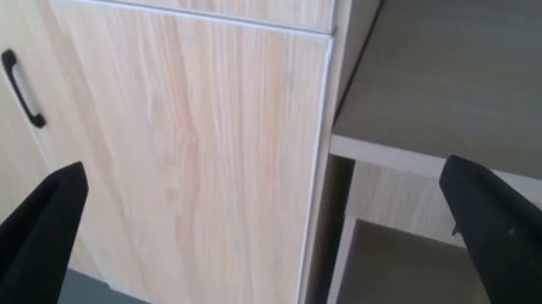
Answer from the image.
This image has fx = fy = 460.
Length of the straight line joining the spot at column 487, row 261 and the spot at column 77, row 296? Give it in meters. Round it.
approximately 1.12 m
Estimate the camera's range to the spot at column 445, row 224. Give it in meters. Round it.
approximately 0.52 m
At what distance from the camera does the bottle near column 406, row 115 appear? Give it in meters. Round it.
bottle not visible
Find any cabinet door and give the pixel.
column 178, row 145
